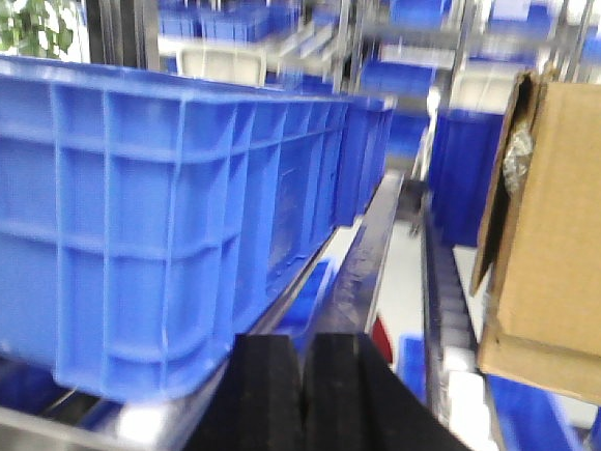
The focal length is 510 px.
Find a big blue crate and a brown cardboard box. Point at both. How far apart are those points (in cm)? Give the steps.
Big blue crate: at (144, 218), depth ≈ 24.8 cm
Brown cardboard box: at (570, 218), depth ≈ 31.2 cm
Offset in the image plane ≈ 23.9 cm
Depth offset = 31.2 - 24.8 = 6.4 cm
Total distance = sqrt(offset in the image plane^2 + depth offset^2) = sqrt(23.9^2 + 6.4^2) = 24.7 cm
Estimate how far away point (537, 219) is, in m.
0.320
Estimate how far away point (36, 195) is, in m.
0.255
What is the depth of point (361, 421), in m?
0.086
